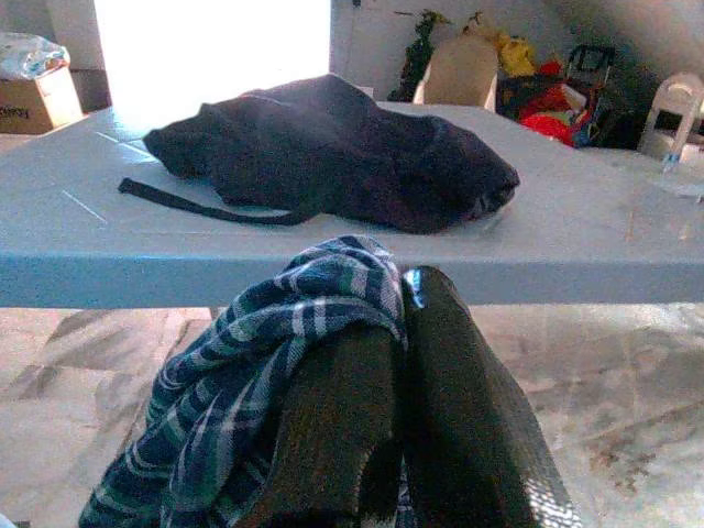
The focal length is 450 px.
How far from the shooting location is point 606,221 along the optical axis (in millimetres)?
391

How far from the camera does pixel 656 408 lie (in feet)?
3.946

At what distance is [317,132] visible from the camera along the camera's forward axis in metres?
0.390

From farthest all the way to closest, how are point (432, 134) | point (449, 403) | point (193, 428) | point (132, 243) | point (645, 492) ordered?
point (645, 492), point (432, 134), point (132, 243), point (193, 428), point (449, 403)

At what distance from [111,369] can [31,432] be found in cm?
23.2

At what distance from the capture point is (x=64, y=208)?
0.340 m

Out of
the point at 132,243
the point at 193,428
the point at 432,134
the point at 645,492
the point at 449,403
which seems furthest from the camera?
the point at 645,492

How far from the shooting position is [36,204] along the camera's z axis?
0.344m

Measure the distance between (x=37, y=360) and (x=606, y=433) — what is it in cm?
153.2

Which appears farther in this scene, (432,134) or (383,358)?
(432,134)

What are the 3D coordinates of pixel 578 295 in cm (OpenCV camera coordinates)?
(17.8, 2.9, 34.9)

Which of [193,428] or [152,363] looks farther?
[152,363]

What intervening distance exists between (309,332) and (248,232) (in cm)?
26.0

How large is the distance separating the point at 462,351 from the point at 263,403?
0.032 metres

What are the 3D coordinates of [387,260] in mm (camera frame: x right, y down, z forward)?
(7, 0, 81)

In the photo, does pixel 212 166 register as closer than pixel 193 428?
No

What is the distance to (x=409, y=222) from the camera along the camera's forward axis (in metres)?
0.348

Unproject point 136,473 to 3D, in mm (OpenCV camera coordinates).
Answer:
(-45, 45, 93)

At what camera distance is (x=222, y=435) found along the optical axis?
7.4cm

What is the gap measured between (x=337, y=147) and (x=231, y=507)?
329mm

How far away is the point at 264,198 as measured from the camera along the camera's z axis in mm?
361

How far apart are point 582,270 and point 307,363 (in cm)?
32.9

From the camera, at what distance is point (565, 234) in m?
0.359
